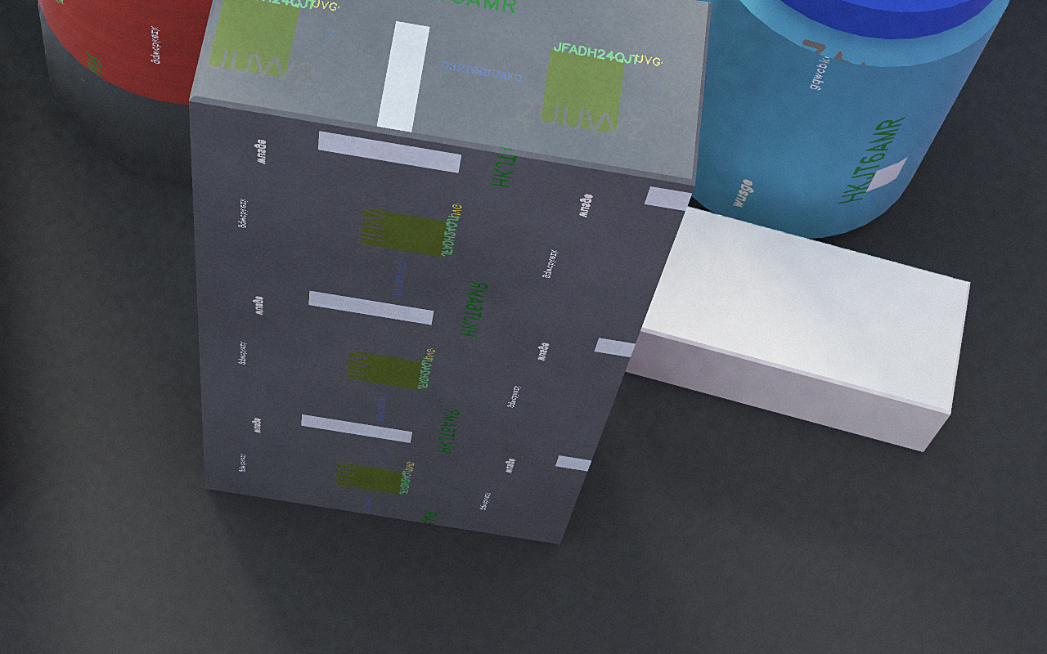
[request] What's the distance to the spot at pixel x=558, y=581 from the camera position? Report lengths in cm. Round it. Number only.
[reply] 52
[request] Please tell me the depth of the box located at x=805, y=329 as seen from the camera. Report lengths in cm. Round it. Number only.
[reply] 53
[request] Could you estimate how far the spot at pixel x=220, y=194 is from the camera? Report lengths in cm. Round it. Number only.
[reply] 39
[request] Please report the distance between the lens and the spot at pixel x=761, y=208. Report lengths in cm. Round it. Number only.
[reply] 56
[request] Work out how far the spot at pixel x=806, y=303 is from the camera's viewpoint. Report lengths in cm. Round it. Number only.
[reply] 54
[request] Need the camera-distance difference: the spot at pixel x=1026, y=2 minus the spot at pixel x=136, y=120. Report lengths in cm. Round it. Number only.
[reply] 9
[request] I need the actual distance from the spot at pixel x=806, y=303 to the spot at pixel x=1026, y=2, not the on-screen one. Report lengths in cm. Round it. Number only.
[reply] 15
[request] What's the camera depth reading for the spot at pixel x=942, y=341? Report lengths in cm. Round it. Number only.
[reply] 54
